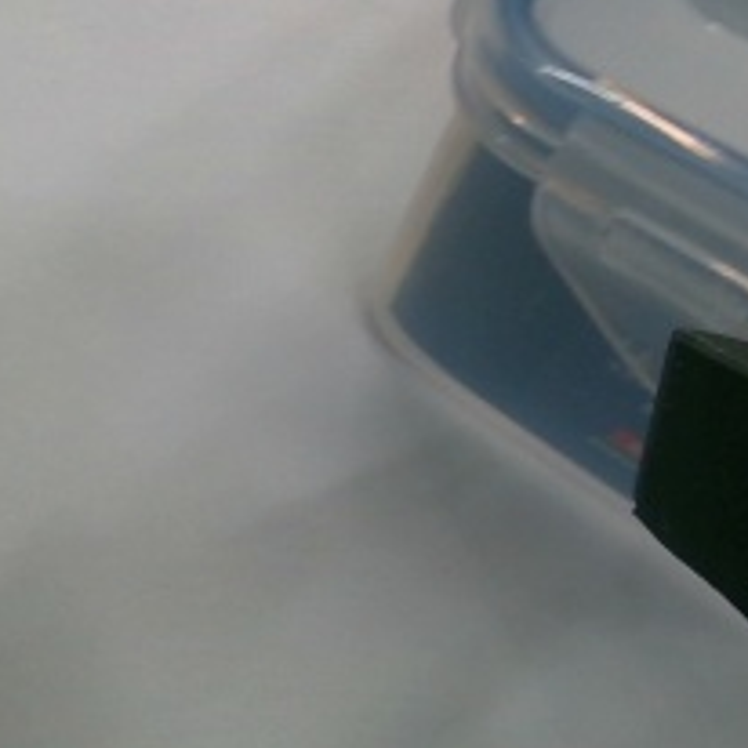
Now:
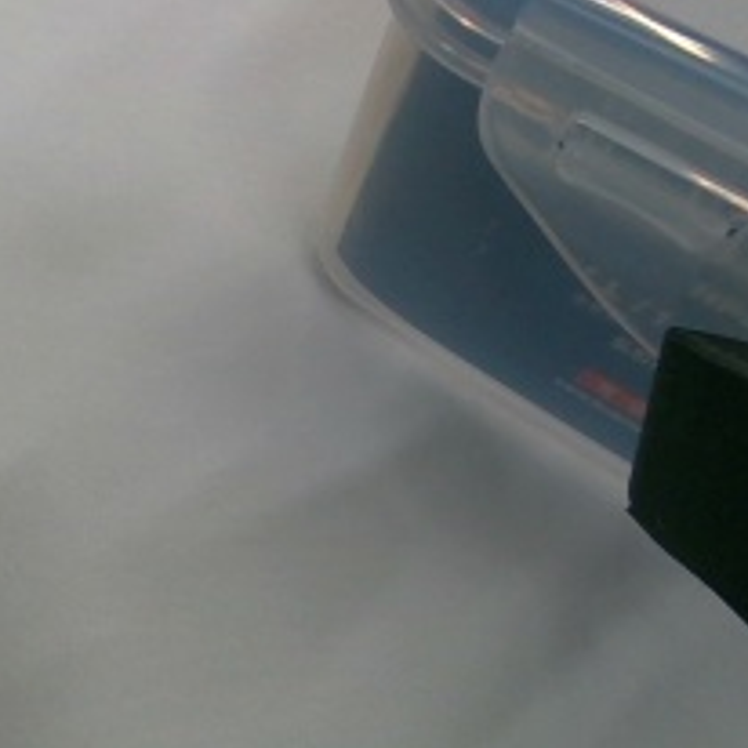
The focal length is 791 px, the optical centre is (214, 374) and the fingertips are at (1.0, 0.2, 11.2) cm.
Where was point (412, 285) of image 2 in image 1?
[458, 343]
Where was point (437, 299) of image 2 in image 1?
[481, 358]
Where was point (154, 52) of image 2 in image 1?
[225, 117]
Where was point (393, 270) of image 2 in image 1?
[442, 330]
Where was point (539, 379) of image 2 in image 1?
[573, 436]
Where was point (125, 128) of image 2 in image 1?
[196, 185]
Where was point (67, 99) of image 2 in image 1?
[144, 156]
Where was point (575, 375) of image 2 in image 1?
[607, 435]
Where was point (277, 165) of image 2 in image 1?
[333, 225]
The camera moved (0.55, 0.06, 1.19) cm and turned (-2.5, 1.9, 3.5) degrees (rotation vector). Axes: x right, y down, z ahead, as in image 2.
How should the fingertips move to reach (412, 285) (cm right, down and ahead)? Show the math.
In image 1: (458, 343)
Lens distortion: small
With the camera's turn undone = (458, 343) rotated by (2.5, -1.9, -3.5) degrees = (427, 295)
Parallax in x = 427 - 412 = 15 px
Pixels from centre = 427 - 214 = 213 px
Depth = (focal length * move right - pixels from centre * move ahead) / parallax = (791 * 0.55 - 213 * 1.19) / 15 = (435.05 - 253.47) / 15 = 181.58 / 15 = 12.1 cm
Right of the camera = (x - centre x) * depth / focal length = (412 - 214) * 12.1 / 791 = 3.0 cm
Down from the camera = (y - centre y) * depth / focal length = (285 - 374) * 12.1 / 791 = -1.4 cm
From the fingertips = (right, down, depth) - fingertips = (3.0, -1.4, 12.1) - (1.0, 0.2, 11.2) = (2.0, -1.6, 0.9) cm
Between the fingers? maybe
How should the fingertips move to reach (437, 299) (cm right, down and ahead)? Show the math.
In image 1: (481, 358)
Lens distortion: small
With the camera's turn undone = (481, 358) rotated by (2.5, -1.9, -3.5) degrees = (450, 308)
Parallax in x = 450 - 437 = 13 px
Pixels from centre = 450 - 214 = 236 px
Depth = (focal length * move right - pixels from centre * move ahead) / parallax = (791 * 0.55 - 236 * 1.19) / 13 = (435.05 - 280.84) / 13 = 154.21 / 13 = 11.9 cm
Right of the camera = (x - centre x) * depth / focal length = (437 - 214) * 11.9 / 791 = 3.4 cm
Down from the camera = (y - centre y) * depth / focal length = (299 - 374) * 11.9 / 791 = -1.1 cm
From the fingertips = (right, down, depth) - fingertips = (3.4, -1.1, 11.9) - (1.0, 0.2, 11.2) = (2.4, -1.3, 0.7) cm
Between the fingers? maybe
